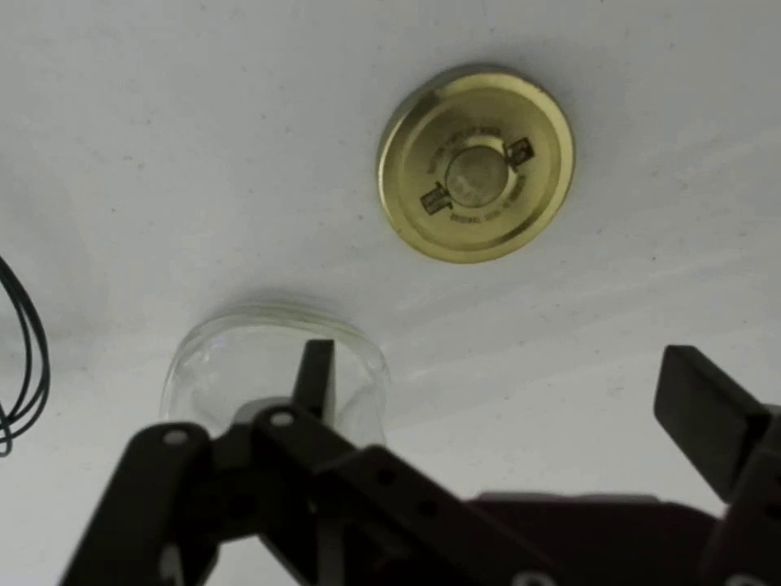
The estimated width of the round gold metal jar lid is 66 mm.
